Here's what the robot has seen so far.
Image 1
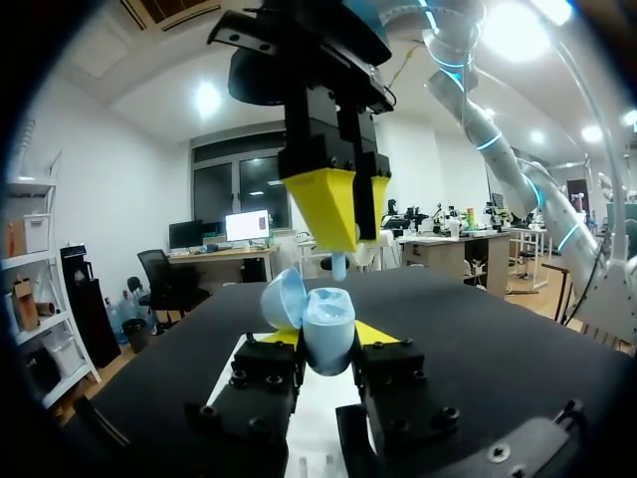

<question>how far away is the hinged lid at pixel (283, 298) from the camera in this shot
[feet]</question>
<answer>Approximately 0.3 feet.</answer>
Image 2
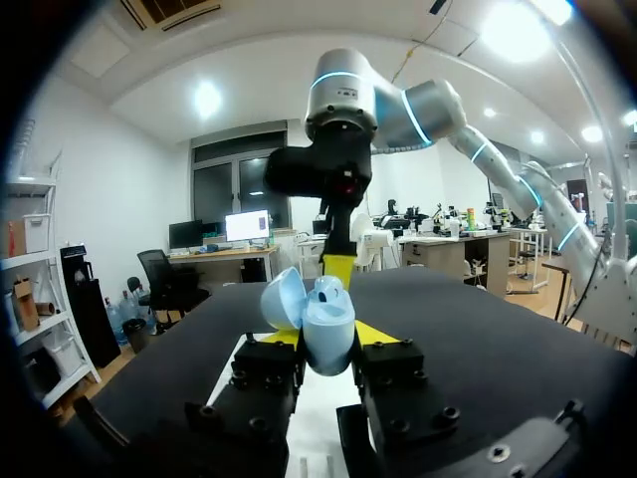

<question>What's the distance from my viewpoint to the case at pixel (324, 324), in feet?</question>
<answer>Approximately 0.3 feet.</answer>
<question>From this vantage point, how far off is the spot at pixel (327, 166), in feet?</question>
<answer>Approximately 0.6 feet.</answer>
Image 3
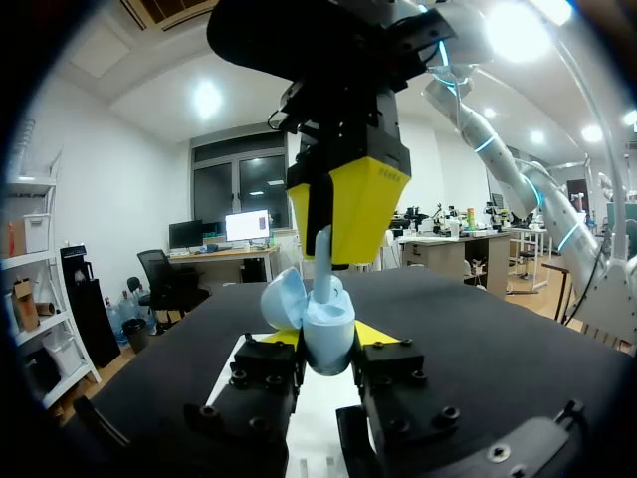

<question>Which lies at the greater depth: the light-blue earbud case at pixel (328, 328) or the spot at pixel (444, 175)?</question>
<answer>The spot at pixel (444, 175).</answer>
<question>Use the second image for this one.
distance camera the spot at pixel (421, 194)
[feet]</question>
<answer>Approximately 8.6 feet.</answer>
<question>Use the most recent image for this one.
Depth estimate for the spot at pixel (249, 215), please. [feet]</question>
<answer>Approximately 7.5 feet.</answer>
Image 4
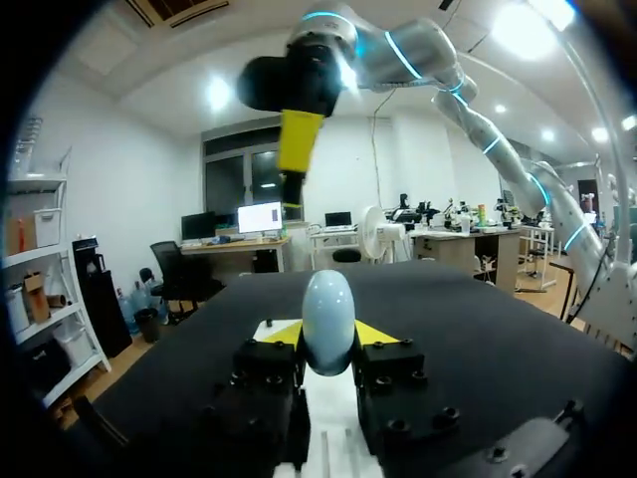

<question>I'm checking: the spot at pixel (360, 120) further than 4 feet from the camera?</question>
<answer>Yep.</answer>
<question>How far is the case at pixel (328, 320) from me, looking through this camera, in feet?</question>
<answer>Approximately 0.3 feet.</answer>
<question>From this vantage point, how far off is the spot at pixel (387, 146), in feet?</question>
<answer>Approximately 8.5 feet.</answer>
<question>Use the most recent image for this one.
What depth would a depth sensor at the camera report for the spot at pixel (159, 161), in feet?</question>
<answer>Approximately 6.4 feet.</answer>
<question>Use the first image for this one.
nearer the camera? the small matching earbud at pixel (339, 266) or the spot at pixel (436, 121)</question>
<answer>The small matching earbud at pixel (339, 266).</answer>
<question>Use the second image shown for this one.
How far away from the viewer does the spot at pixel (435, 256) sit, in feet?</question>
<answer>Approximately 4.8 feet.</answer>
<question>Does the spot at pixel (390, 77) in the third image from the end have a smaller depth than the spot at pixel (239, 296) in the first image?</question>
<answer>Nope.</answer>
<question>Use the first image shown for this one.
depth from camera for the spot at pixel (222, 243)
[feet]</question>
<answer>Approximately 7.9 feet.</answer>
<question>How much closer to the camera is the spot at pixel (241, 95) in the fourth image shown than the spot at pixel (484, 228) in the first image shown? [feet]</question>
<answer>5.0 feet.</answer>
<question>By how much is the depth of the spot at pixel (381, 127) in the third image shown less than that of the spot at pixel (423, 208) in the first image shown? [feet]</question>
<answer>8.3 feet.</answer>
